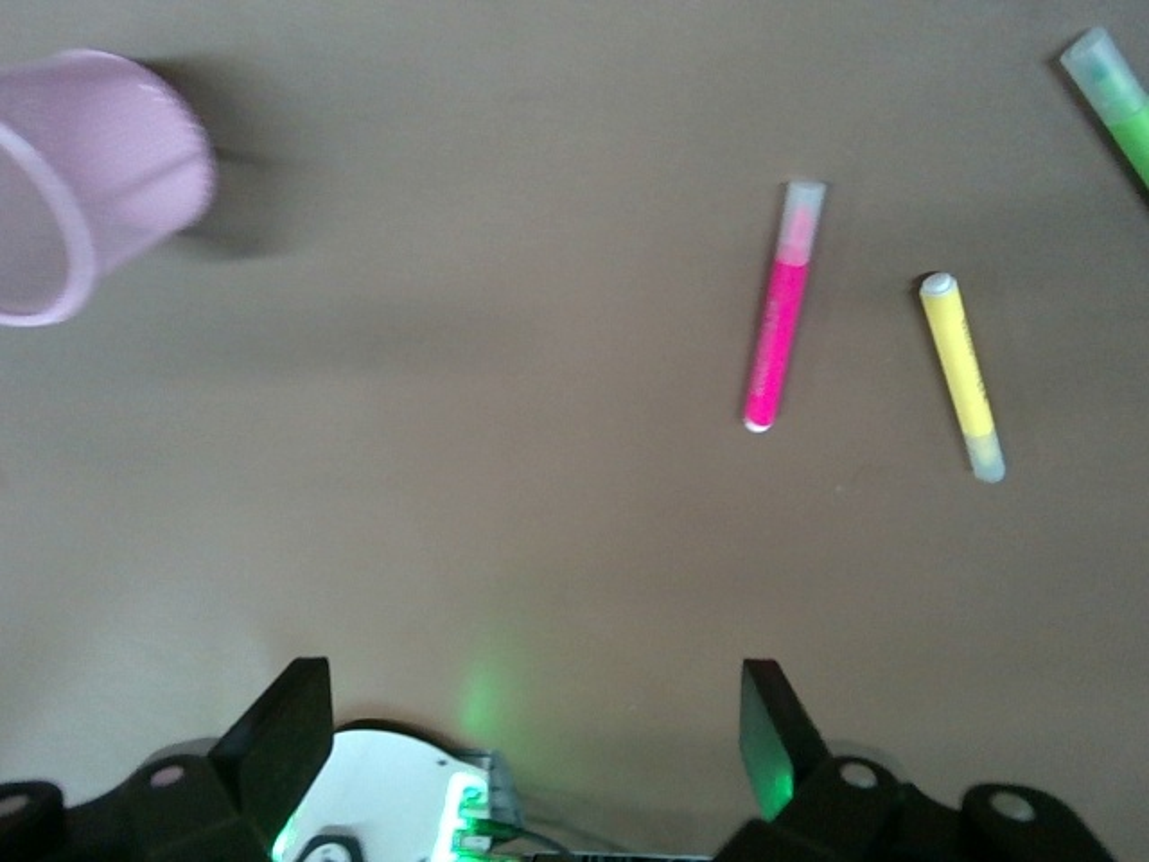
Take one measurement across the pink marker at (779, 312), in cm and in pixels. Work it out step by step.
Actual span ≈ 13.2 cm
Edges: (754, 432), (807, 182)
Apparent span = sqrt((807 - 754)^2 + (432 - 182)^2) = 256 px
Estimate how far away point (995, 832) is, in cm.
9.1
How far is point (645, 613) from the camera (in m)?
0.489
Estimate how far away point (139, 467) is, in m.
0.452
